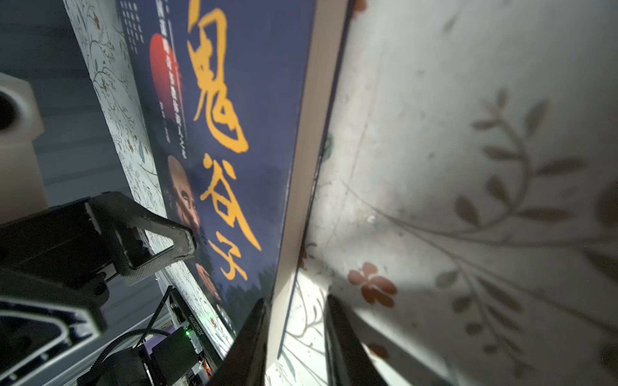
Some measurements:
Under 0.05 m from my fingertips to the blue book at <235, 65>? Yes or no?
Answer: No
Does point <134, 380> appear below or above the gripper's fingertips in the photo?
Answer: Below
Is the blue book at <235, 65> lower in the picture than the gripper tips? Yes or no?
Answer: No
